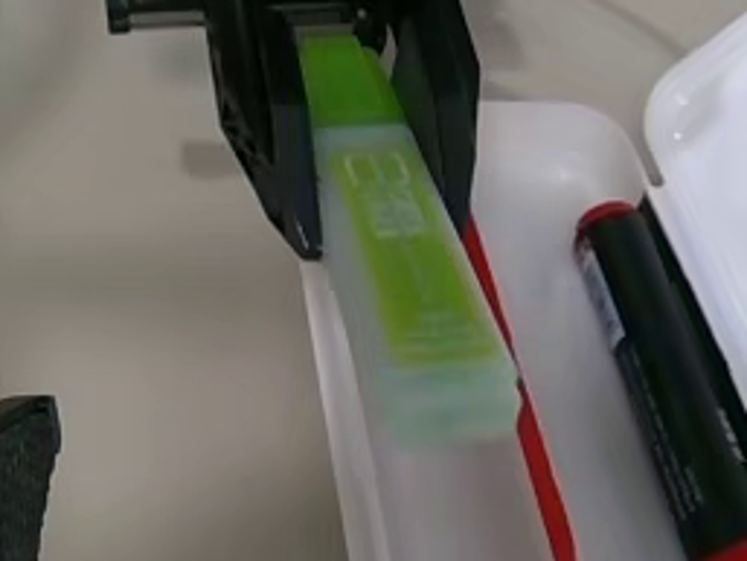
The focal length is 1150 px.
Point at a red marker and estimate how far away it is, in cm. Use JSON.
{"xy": [701, 463], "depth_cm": 23.8}
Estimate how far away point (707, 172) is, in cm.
29.4
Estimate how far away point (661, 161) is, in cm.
30.4
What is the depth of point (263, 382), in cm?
25.2
